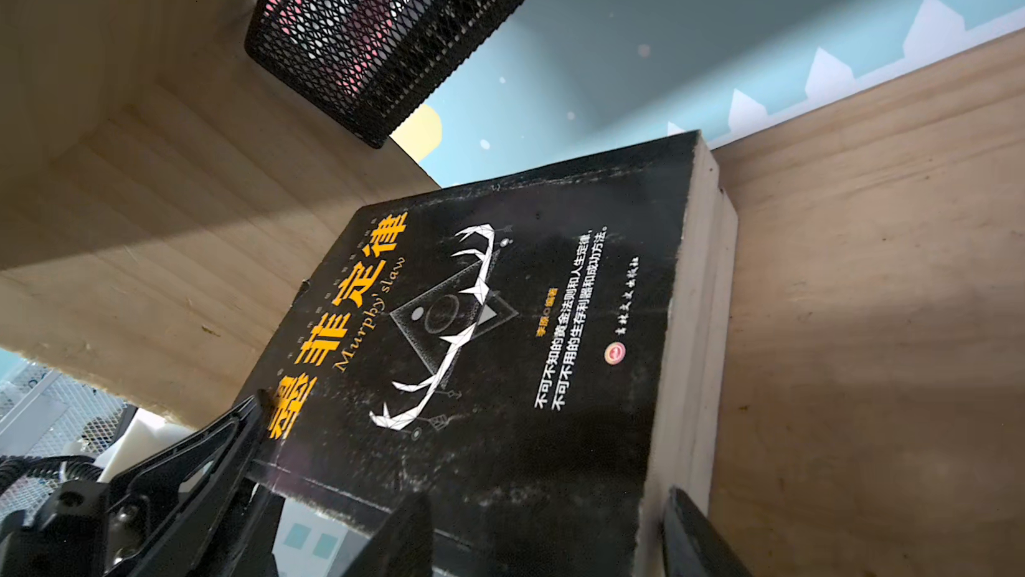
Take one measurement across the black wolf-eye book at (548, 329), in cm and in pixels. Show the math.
True span ≈ 12.8 cm
Endpoints: (436, 561), (639, 145)
Span in pixels = √((639 - 436)² + (561 - 145)²) = 463 px
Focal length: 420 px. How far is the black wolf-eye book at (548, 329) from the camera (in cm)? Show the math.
Distance = focal length · true span / span in pixels = 420 · 12.8 / 463 = 11.6 cm
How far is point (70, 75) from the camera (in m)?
0.147
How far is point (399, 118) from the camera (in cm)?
25.5
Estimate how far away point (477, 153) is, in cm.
49.6
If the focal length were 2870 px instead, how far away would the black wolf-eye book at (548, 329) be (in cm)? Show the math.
Distance = focal length · true span / span in pixels = 2870 · 12.8 / 463 = 79.3 cm
